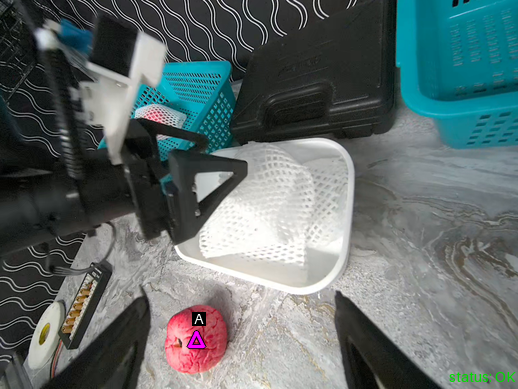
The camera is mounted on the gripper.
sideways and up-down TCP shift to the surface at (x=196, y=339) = 5.6 cm to the left, then 17.6 cm down
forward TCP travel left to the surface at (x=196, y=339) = 9.3 cm
